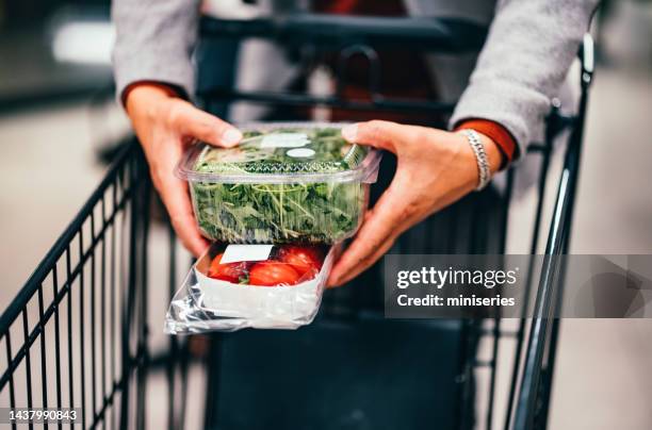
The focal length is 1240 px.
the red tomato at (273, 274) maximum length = 0.045 metres.
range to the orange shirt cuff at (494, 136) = 1.214 metres.
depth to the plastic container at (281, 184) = 1.118 metres.
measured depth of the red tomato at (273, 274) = 1.122 metres.
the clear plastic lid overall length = 0.188 metres.
